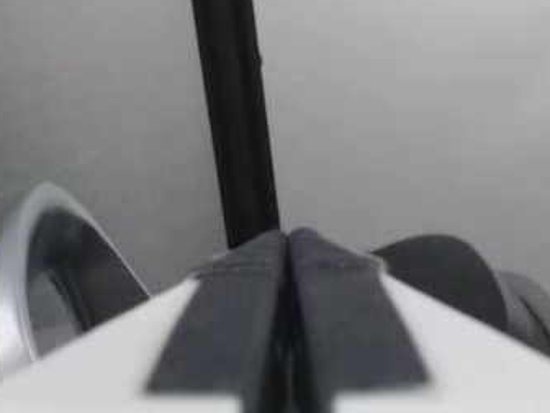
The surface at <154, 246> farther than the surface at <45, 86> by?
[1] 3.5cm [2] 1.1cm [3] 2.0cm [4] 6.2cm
4
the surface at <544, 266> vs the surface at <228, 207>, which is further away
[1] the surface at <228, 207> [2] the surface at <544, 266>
2
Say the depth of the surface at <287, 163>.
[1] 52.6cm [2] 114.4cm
1
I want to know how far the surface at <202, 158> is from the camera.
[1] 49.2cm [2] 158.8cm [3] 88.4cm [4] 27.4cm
1
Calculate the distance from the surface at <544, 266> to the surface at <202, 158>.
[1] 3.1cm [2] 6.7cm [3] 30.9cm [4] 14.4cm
3
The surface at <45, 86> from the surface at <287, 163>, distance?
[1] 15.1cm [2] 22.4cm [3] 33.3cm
1
